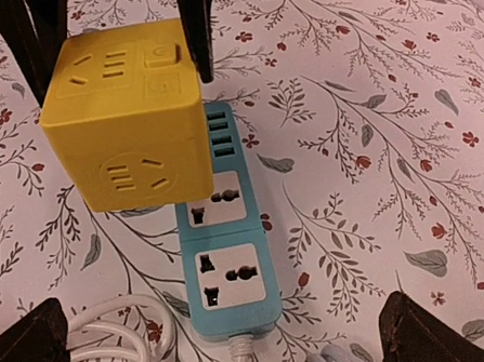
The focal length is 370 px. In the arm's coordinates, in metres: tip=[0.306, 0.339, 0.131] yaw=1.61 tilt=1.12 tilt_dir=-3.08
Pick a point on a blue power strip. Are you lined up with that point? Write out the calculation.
Blue power strip: at (223, 247)
Spot straight below the gripper: (232, 355)
Offset right in the picture ≈ -0.003 m
Offset up in the picture ≈ 0.058 m
Picture right, in the arm's axes = (cos(yaw), sin(yaw)) = (cos(1.61), sin(1.61)) = (-0.039, 0.999)
Picture up, in the arm's axes = (-sin(yaw), cos(yaw)) = (-0.999, -0.039)
Move = offset right × picture right + offset up × picture up = -0.003 × (-0.039, 0.999) + 0.058 × (-0.999, -0.039) = (-0.058, -0.005) m
New position = tip + move = (0.306, 0.339) + (-0.058, -0.005) = (0.248, 0.334) m
Distance to move = √((-0.058)² + (-0.005)²) = 0.058 m
Lined up (within 0.02 m)? 0.058 ≥ 0.02, so no
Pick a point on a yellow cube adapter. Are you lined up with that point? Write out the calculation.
Yellow cube adapter: at (126, 123)
Spot straight below the gripper: (232, 355)
Offset right in the picture ≈ -0.031 m
Offset up in the picture ≈ 0.061 m
Picture right, in the arm's axes = (cos(yaw), sin(yaw)) = (cos(1.61), sin(1.61)) = (-0.039, 0.999)
Picture up, in the arm's axes = (-sin(yaw), cos(yaw)) = (-0.999, -0.039)
Move = offset right × picture right + offset up × picture up = -0.031 × (-0.039, 0.999) + 0.061 × (-0.999, -0.039) = (-0.060, -0.033) m
New position = tip + move = (0.306, 0.339) + (-0.060, -0.033) = (0.246, 0.306) m
Distance to move = √((-0.060)² + (-0.033)²) = 0.068 m
Lined up (within 0.02 m)? 0.068 ≥ 0.02, so no
